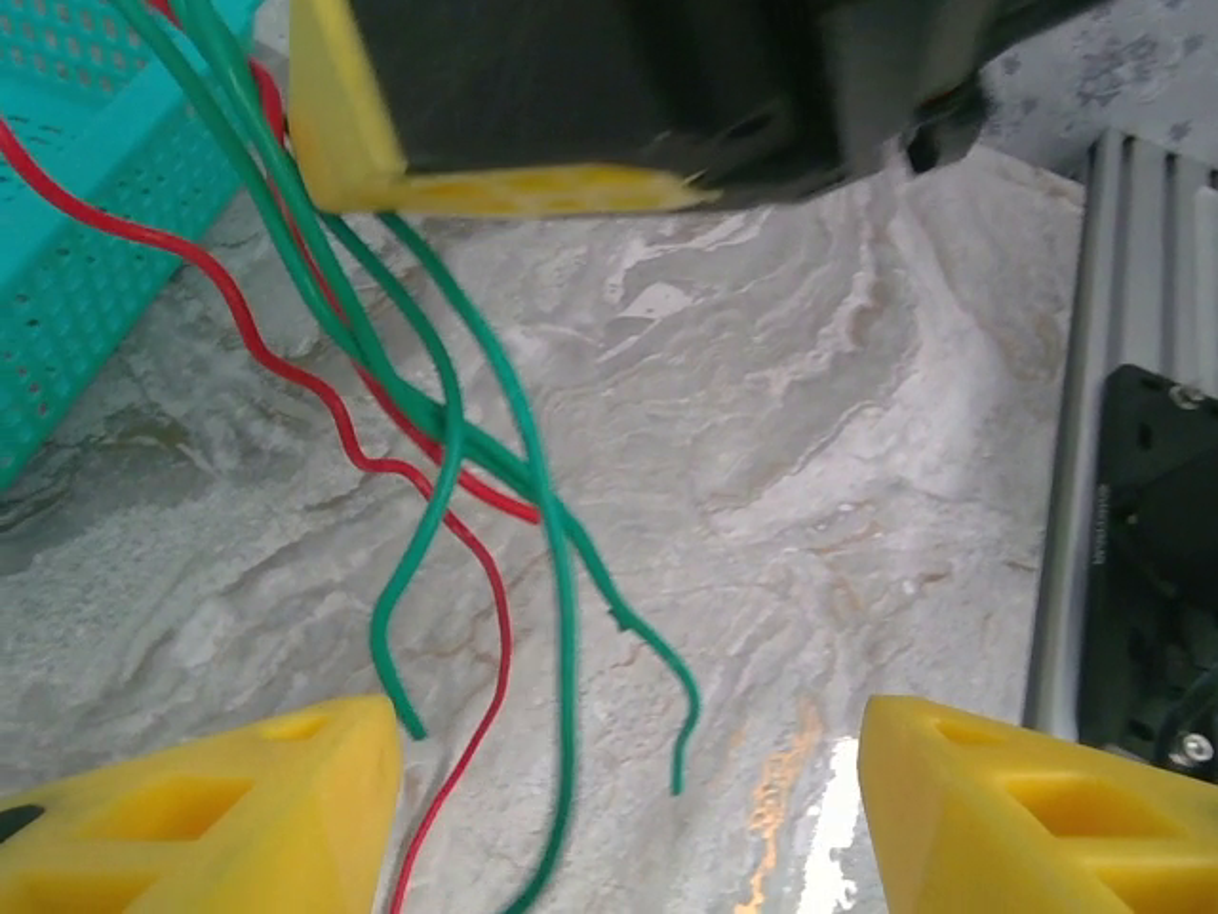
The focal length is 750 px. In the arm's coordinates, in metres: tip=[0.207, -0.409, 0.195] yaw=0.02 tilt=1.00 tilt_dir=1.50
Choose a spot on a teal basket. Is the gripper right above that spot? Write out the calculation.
Teal basket: pixel (69, 296)
Spot straight below the gripper: (549, 844)
Error right in the image ≈ -0.171 m
Error up in the image ≈ 0.153 m
Image right, in the arm's axes = (cos(yaw), sin(yaw)) = (cos(0.02), sin(0.02)) = (1.000, 0.020)
Image up, in the arm's axes = (-sin(yaw), cos(yaw)) = (-0.020, 1.000)
Move = error right × image right + error up × image up = -0.171 × (1.000, 0.020) + 0.153 × (-0.020, 1.000) = (-0.174, 0.150) m
Goal = tip + move = (0.207, -0.409) + (-0.174, 0.150) = (0.033, -0.259) m
Length of the move = √((-0.174)² + 0.150²) = 0.230 m
Lined up (within 0.02 m)? 0.230 ≥ 0.02, so no
